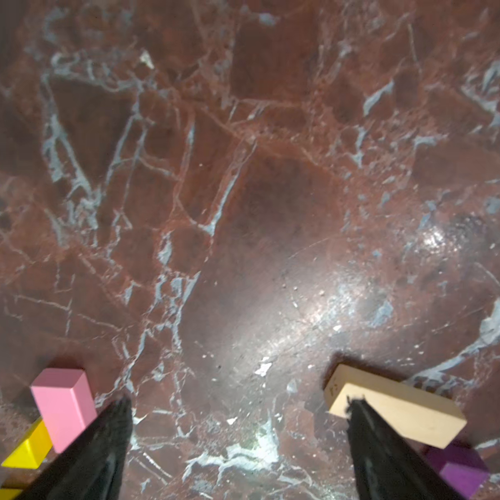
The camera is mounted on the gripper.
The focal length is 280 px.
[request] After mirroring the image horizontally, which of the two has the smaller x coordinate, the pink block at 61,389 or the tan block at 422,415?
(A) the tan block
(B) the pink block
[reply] (A)
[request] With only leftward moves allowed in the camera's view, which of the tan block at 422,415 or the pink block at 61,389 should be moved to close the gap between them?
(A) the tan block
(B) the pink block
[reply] (A)
